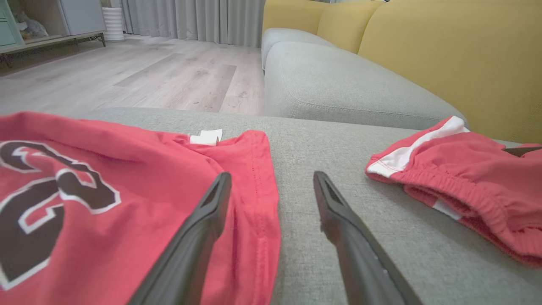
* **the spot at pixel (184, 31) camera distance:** 304.3 cm
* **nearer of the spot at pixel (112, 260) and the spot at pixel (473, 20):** the spot at pixel (112, 260)
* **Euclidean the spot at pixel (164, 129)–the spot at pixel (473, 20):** 98.1 cm
